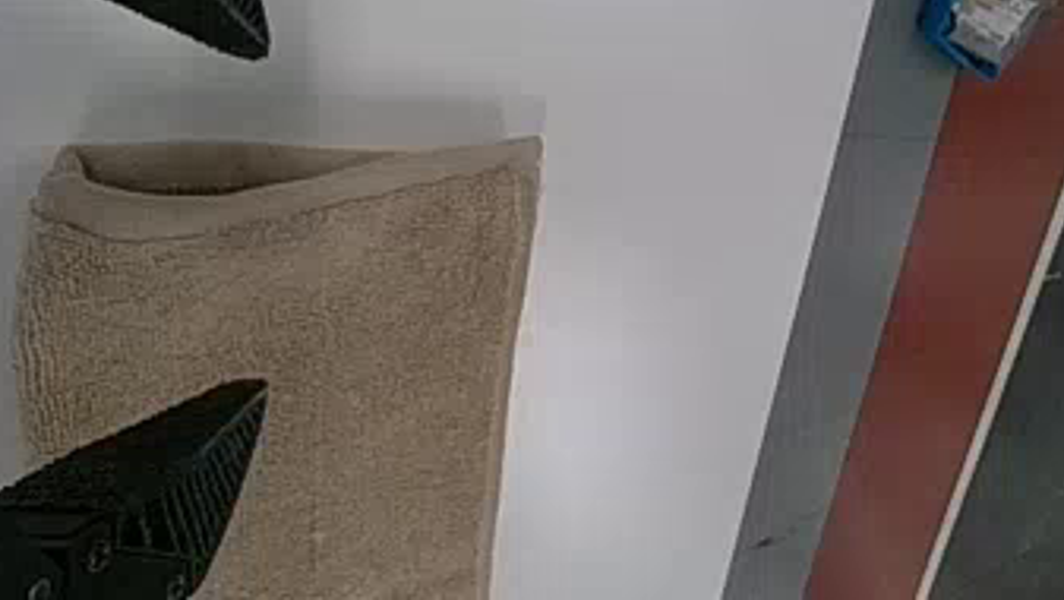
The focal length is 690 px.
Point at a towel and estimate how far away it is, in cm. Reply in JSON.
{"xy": [370, 364], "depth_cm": 26.2}
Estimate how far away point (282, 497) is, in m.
0.26
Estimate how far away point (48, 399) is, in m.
0.21
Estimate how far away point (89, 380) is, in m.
0.21
